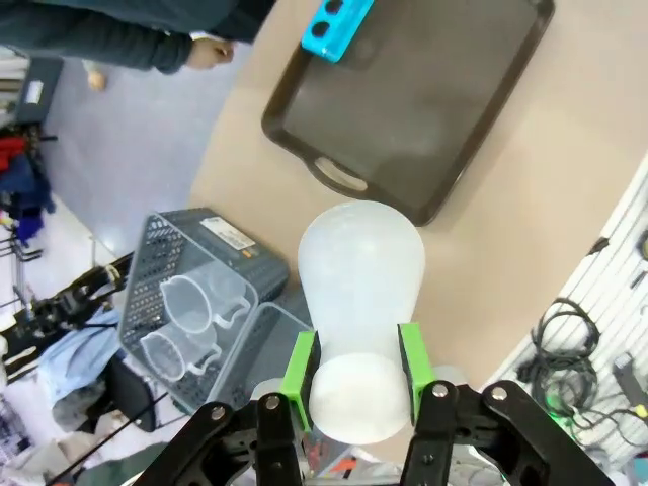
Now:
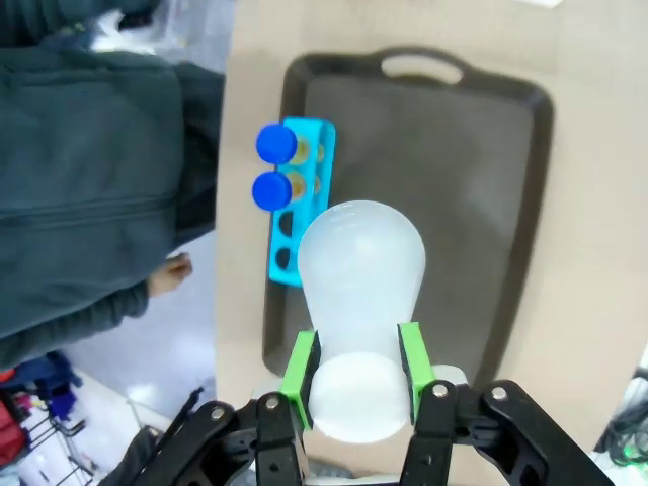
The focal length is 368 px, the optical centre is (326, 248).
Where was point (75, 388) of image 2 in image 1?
[46, 214]
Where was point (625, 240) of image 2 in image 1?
[592, 133]
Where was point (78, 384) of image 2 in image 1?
[50, 210]
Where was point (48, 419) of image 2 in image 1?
[8, 240]
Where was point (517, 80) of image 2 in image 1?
out of view
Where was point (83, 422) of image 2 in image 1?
[40, 251]
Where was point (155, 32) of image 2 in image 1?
out of view
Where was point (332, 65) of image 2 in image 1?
out of view
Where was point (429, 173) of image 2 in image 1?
[448, 17]
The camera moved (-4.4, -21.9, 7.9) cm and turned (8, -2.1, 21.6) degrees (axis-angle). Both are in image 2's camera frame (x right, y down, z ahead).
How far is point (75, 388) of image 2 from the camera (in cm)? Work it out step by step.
Same point in image 1: (46, 214)
Lens distortion: too large to triangulate
Estimated depth ≈ 221.3 cm
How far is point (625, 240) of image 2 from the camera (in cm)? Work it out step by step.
Same point in image 1: (592, 133)
Lens distortion: too large to triangulate
Estimated depth ≈ 32.8 cm
